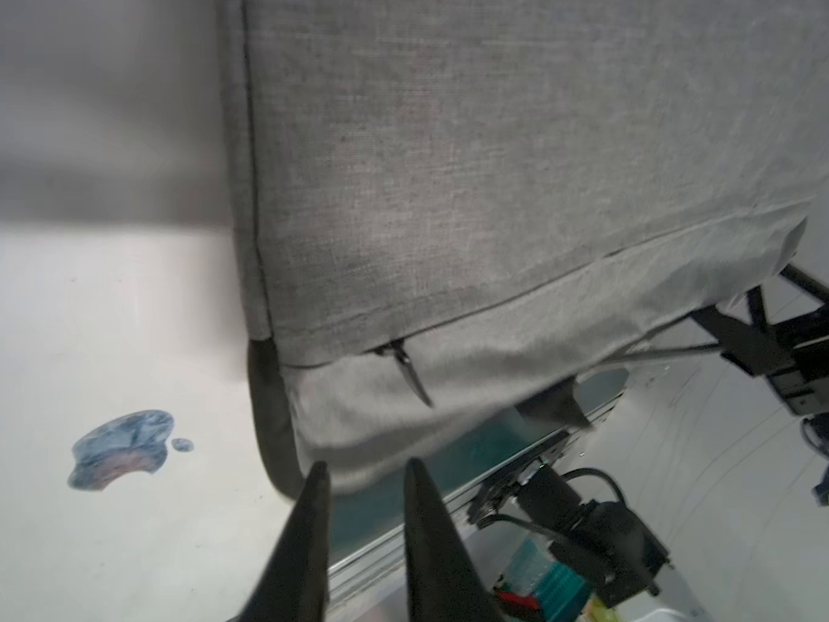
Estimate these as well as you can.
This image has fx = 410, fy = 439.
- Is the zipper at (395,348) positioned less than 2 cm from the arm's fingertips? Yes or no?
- no
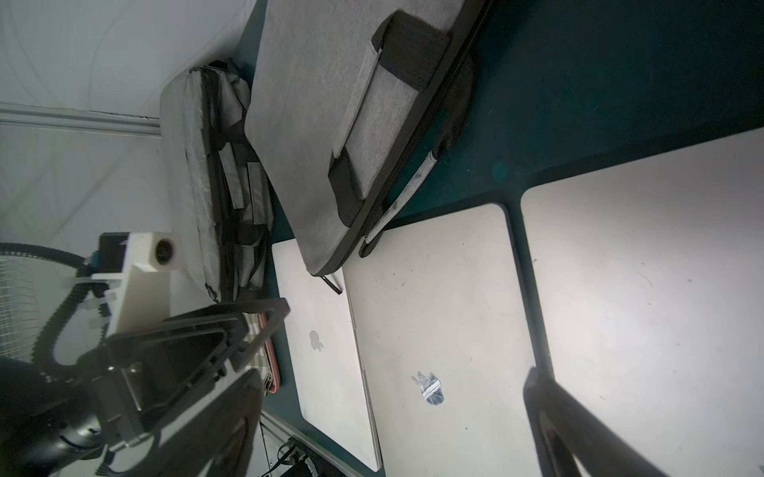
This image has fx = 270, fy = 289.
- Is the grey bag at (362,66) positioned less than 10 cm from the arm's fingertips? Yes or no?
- no
